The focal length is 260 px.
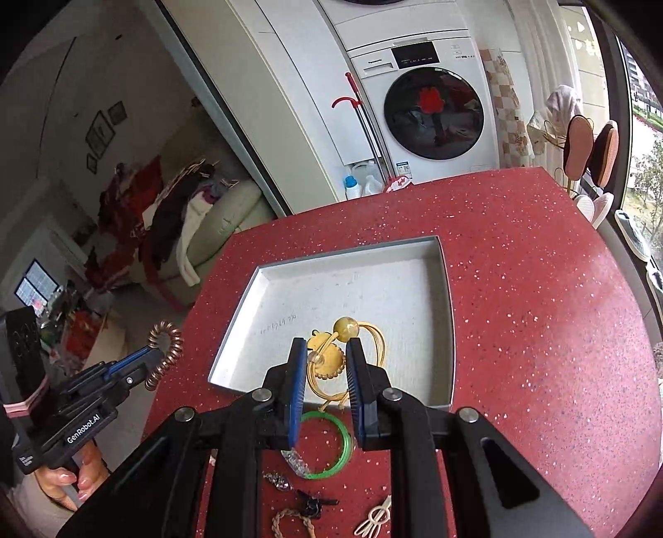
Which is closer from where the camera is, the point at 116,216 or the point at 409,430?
the point at 409,430

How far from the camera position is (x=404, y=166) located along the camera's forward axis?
1.194m

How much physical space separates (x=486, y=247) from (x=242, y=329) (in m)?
0.370

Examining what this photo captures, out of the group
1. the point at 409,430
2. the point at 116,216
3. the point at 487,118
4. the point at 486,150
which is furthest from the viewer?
the point at 116,216

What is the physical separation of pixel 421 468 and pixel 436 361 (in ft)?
0.678

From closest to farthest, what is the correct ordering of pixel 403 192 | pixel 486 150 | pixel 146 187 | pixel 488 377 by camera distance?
pixel 488 377 → pixel 403 192 → pixel 486 150 → pixel 146 187

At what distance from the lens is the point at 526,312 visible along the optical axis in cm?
21.5

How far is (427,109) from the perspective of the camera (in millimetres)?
910

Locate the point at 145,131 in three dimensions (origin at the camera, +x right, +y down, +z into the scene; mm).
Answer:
(-1775, -1505, 1722)

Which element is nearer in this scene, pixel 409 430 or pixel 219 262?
pixel 409 430

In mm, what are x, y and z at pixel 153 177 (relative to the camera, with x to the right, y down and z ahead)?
(-1592, -977, 1828)

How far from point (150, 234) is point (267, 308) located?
1.093 m

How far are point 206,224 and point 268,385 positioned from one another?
110.8 cm

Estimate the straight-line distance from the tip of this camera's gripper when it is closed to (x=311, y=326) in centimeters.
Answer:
20.1

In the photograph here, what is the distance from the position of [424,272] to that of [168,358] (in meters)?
0.297

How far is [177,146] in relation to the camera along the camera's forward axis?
137.3 cm

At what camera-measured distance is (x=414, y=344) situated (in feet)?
0.835

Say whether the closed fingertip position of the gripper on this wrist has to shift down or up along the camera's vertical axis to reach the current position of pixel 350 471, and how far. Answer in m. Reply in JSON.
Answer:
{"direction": "down", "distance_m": 0.144}

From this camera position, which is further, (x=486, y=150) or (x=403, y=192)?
(x=486, y=150)

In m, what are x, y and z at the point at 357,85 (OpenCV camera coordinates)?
(0.150, -0.891, 0.889)

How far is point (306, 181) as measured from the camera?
3.649 feet

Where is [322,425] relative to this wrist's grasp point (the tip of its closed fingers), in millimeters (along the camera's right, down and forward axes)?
(-3, 113, 109)

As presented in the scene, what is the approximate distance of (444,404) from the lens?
0.635ft

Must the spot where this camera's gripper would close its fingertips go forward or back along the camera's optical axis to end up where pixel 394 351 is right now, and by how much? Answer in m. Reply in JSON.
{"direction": "forward", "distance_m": 0.130}

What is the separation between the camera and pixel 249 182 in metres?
1.186

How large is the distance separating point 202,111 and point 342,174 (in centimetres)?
104.1

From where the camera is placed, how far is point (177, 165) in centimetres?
143.3
